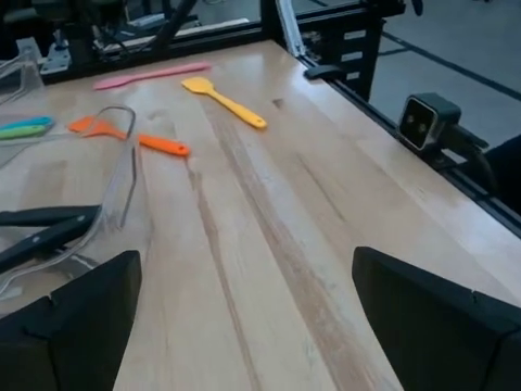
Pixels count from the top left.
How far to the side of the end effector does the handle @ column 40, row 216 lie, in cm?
Relative to the jaws, the side-to-side position of the handle @ column 40, row 216 is 16.1 centimetres left.
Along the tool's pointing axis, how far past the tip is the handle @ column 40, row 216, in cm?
For the fingertips to be even with the handle @ column 40, row 216, the arm must advance 18.8 centimetres.
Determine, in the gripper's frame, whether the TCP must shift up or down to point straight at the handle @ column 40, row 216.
For pointing at the handle @ column 40, row 216, the required vertical shift in gripper coordinates is down.
